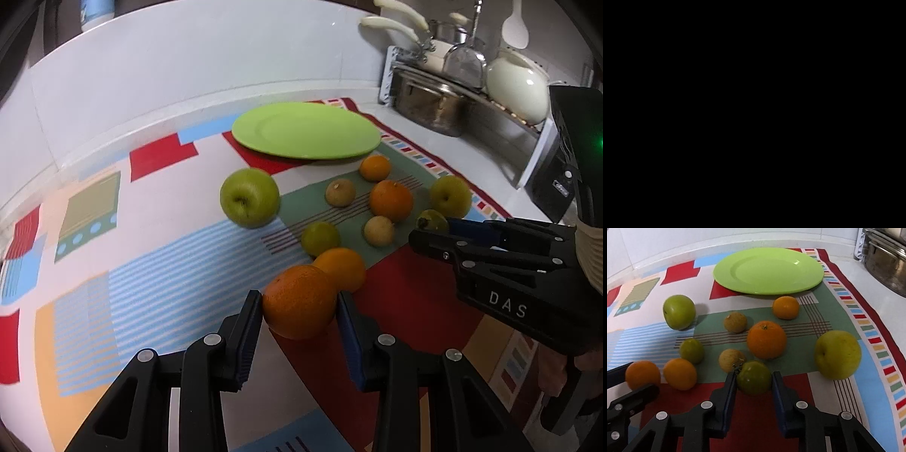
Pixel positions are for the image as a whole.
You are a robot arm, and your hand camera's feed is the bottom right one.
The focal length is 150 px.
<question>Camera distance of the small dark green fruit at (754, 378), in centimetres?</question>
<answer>About 10.7 cm.</answer>
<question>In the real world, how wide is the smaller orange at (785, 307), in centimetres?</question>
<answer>About 3.5 cm.</answer>
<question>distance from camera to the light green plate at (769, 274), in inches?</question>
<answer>About 11.1 in.</answer>
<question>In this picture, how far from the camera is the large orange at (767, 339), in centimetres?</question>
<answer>About 14.5 cm.</answer>
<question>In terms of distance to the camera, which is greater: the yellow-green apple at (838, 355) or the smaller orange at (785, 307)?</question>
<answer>The smaller orange.</answer>
